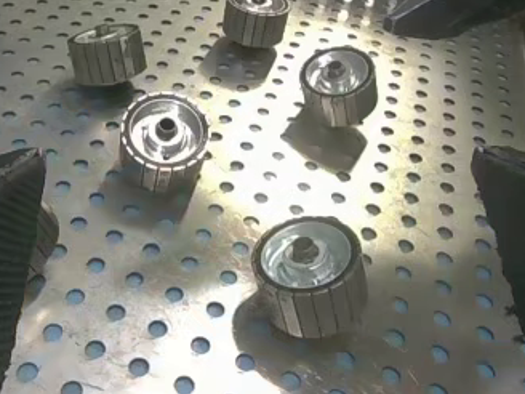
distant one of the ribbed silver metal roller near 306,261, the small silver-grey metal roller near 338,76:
the small silver-grey metal roller
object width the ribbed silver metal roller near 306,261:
3.6 cm
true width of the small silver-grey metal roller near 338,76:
3.4 cm
